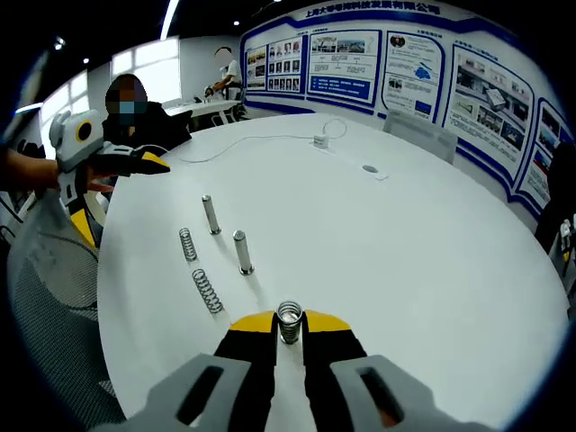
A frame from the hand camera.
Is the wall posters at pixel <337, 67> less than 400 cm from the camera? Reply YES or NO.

YES

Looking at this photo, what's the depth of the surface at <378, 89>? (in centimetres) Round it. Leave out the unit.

160

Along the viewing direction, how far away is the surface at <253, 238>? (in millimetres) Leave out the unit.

245

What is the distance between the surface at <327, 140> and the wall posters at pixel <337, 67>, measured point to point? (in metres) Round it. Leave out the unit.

2.25

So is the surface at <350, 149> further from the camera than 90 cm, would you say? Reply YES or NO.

NO

